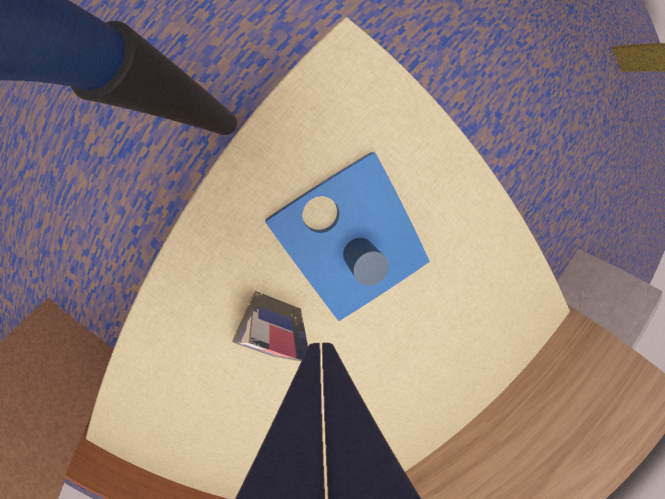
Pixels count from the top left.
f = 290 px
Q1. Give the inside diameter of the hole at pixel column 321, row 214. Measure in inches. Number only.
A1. 1.5

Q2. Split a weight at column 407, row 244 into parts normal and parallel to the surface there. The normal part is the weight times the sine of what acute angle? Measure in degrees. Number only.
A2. 90

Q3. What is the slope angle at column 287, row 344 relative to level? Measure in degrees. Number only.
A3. 90

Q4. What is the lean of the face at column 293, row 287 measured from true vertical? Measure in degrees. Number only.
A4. 90

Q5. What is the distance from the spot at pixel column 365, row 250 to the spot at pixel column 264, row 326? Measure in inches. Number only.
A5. 4.7

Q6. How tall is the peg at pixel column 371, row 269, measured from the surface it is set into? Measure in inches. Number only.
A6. 1.7

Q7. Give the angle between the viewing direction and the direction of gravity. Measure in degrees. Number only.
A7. 22

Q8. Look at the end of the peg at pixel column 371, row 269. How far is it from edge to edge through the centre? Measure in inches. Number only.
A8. 1.4

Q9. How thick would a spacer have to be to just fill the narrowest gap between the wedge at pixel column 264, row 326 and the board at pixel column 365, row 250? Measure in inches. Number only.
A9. 1.1

